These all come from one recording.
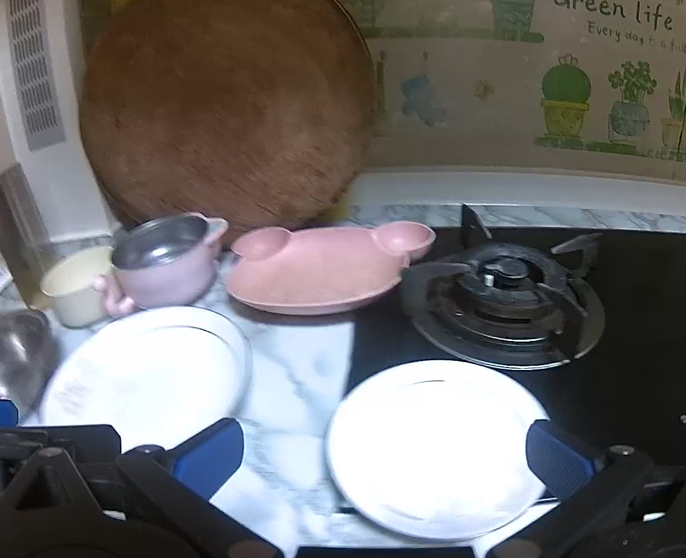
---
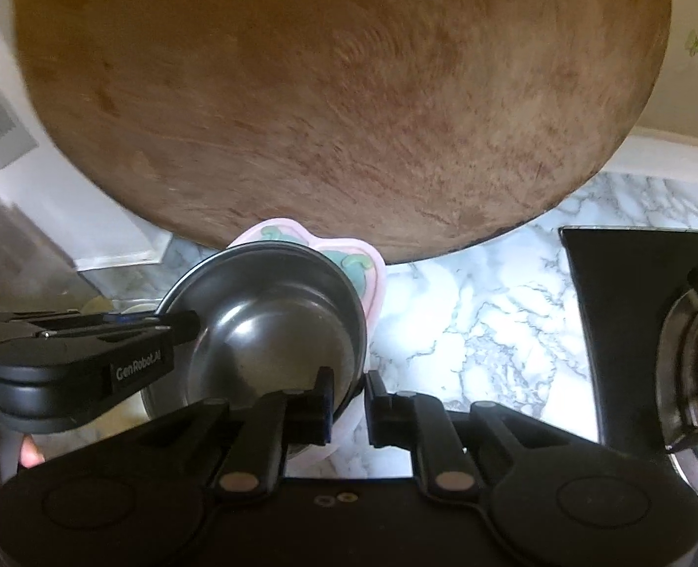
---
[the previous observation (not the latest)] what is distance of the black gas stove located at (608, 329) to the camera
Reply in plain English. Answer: 38.7 centimetres from the camera.
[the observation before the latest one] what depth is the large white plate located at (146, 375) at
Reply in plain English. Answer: The camera is 39.3 centimetres from the large white plate located at (146, 375).
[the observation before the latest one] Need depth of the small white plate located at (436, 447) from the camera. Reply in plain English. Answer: The small white plate located at (436, 447) sits about 29.3 centimetres away.
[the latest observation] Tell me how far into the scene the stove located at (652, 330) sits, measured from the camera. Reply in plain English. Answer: Estimated at 22.4 centimetres.
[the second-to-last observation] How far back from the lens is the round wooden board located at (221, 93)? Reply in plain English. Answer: Maybe 48.3 centimetres.
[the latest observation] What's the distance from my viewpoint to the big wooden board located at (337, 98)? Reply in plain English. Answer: Roughly 17.4 centimetres from the viewpoint.
